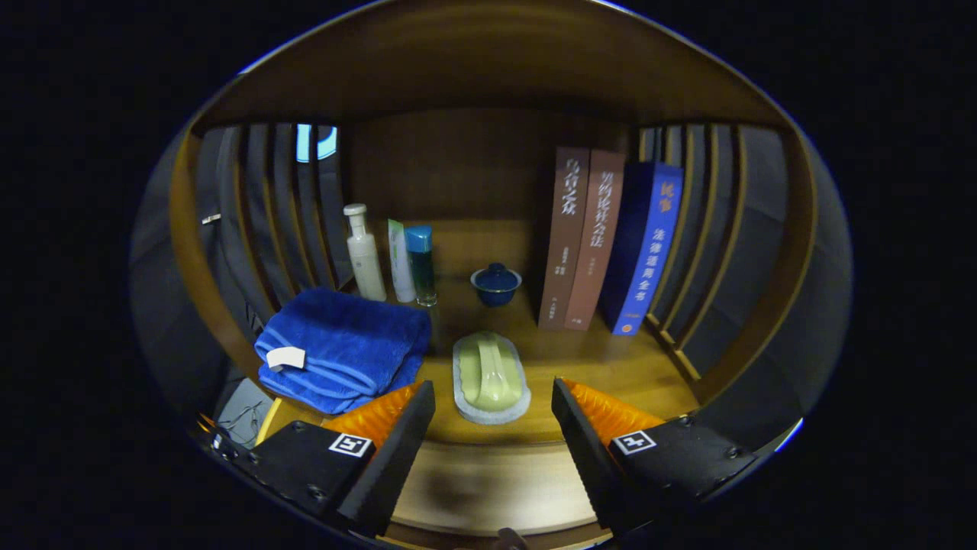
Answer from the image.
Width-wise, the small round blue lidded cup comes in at 7 centimeters.
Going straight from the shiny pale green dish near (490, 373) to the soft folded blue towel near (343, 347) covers 15 centimeters.
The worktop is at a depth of 27 centimeters.
